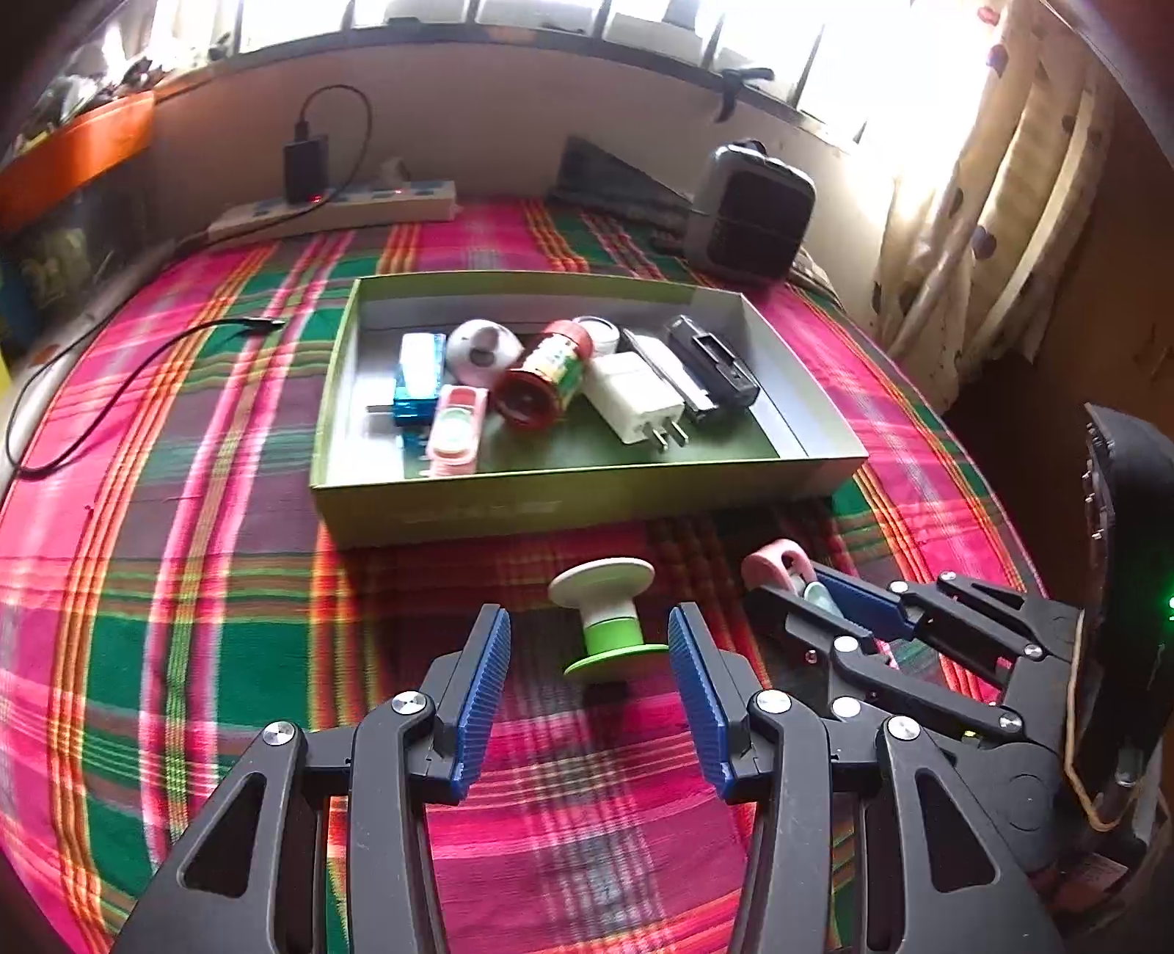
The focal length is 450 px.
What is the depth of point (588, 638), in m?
0.128
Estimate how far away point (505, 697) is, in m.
0.132
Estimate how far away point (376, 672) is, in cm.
12.6
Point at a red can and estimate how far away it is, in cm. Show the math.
Location: (532, 395)
Opposite edges: (523, 354), (572, 397)
Apparent span = sqrt((572 - 523)**2 + (397 - 354)**2) = 65 px
True span ~ 2.8 cm
Depth = focal length * true span / apparent span = 450 * 2.8 / 65 = 19.4 cm
